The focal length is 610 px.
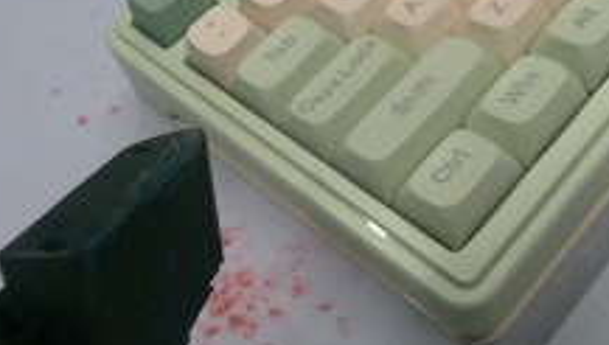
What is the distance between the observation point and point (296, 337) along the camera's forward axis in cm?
14.5

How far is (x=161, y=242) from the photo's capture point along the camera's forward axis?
8.8cm

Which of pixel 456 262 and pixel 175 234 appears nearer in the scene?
pixel 175 234

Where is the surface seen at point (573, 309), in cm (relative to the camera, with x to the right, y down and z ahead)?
(5.7, 2.9, 12.2)

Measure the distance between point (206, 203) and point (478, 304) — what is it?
54mm

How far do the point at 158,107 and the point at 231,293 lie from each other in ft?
0.24

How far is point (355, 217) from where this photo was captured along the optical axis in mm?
131

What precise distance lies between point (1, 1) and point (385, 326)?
236 millimetres

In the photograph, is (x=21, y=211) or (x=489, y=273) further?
(x=21, y=211)

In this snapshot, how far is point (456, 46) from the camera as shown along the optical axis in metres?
0.14

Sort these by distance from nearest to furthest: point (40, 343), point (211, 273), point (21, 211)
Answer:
point (40, 343), point (211, 273), point (21, 211)

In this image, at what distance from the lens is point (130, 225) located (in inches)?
3.19

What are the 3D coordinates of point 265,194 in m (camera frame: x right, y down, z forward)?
(-0.010, 0.006, 0.172)

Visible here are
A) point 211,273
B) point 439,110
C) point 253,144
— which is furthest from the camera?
point 253,144

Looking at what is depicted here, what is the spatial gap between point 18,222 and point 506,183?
15.5 centimetres

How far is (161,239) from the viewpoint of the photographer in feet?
0.29

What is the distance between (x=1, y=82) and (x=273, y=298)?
0.521ft

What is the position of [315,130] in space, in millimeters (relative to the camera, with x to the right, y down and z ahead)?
(3, -9, 139)

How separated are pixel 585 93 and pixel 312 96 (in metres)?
0.06

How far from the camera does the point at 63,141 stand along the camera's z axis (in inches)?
8.69

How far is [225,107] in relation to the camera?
6.21 inches

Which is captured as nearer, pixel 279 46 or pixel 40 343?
pixel 40 343

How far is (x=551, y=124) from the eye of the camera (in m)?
0.12
